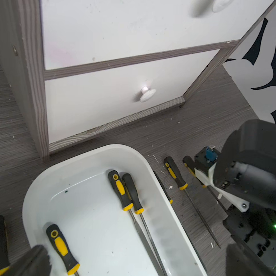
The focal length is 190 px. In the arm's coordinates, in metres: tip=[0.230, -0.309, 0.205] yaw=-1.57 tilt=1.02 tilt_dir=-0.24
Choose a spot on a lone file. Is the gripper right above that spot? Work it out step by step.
Lone file: at (62, 250)
Where the gripper would land: (82, 259)
Error right in the picture ~ -0.028 m
Error up in the picture ~ 0.009 m
Picture right, in the arm's axes = (cos(yaw), sin(yaw)) = (cos(-1.57), sin(-1.57)) = (0.001, -1.000)
Picture up, in the arm's axes = (-sin(yaw), cos(yaw)) = (1.000, 0.001)
Move = error right * picture right + error up * picture up = -0.028 * (0.001, -1.000) + 0.009 * (1.000, 0.001) = (0.009, 0.028) m
Target = tip + move = (0.230, -0.309) + (0.009, 0.028) = (0.239, -0.281) m
Length of the move = sqrt(0.009**2 + 0.028**2) = 0.029 m
Lined up (within 0.02 m)? 0.029 >= 0.02, so no
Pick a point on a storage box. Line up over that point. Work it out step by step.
Storage box: at (28, 209)
Where the gripper would land: (82, 259)
Error right in the picture ~ -0.070 m
Error up in the picture ~ 0.043 m
Picture right, in the arm's axes = (cos(yaw), sin(yaw)) = (cos(-1.57), sin(-1.57)) = (0.001, -1.000)
Picture up, in the arm's axes = (-sin(yaw), cos(yaw)) = (1.000, 0.001)
Move = error right * picture right + error up * picture up = -0.070 * (0.001, -1.000) + 0.043 * (1.000, 0.001) = (0.043, 0.070) m
Target = tip + move = (0.230, -0.309) + (0.043, 0.070) = (0.273, -0.239) m
Length of the move = sqrt(0.043**2 + 0.070**2) = 0.082 m
Lined up already (within 0.02 m)? 0.082 >= 0.02, so no
